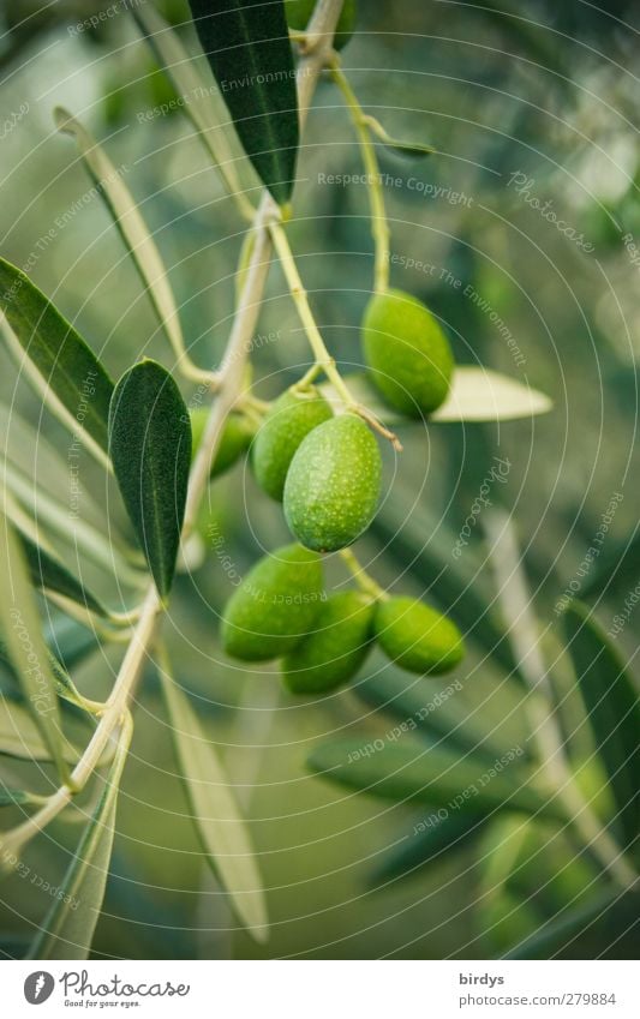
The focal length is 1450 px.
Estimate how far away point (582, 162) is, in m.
0.320
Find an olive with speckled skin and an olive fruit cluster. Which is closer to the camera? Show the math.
Olive with speckled skin: at (334, 484), depth ≈ 19.2 cm
Olive fruit cluster: at (329, 625), depth ≈ 22.0 cm
Comparison: 19.2 < 22.0
Closer: olive with speckled skin
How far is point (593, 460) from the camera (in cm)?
33.5
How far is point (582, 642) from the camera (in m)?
0.236
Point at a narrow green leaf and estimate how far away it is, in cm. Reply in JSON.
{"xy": [216, 811], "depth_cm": 24.5}
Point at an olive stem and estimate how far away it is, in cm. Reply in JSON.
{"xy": [370, 175], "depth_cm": 22.1}
